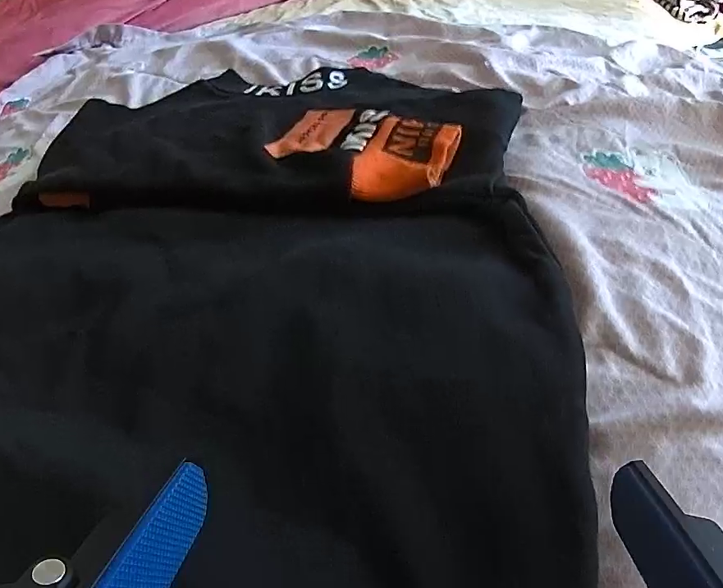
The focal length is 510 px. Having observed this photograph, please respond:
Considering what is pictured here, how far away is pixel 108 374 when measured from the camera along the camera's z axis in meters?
0.202

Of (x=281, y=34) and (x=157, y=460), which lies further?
(x=281, y=34)

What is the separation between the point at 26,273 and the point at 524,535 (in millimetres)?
295

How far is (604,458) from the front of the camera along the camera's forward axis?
0.528ft

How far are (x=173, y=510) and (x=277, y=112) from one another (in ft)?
1.137

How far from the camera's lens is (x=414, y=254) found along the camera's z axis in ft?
0.782

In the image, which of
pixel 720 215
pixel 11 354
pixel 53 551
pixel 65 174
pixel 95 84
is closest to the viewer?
pixel 53 551

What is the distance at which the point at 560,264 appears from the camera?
8.89 inches

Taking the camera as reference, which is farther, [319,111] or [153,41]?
[153,41]

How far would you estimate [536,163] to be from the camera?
0.319 m

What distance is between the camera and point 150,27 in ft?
2.678

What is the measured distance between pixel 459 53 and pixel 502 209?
0.273m

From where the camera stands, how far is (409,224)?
0.867ft

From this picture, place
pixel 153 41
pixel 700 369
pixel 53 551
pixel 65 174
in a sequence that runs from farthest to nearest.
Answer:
pixel 153 41, pixel 65 174, pixel 700 369, pixel 53 551

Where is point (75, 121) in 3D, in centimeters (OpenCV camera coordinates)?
(-26.7, -16.2, 39.3)

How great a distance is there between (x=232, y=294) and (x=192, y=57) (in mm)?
440

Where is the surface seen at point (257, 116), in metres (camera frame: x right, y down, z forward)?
(-0.084, -0.140, 0.375)

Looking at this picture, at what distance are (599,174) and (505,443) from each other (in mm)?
231

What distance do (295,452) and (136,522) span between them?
9.2cm

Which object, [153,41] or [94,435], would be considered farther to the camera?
[153,41]

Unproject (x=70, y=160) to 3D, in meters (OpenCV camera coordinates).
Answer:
(-0.224, -0.104, 0.331)

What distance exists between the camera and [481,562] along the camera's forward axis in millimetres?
135

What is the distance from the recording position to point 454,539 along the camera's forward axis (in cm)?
14.2
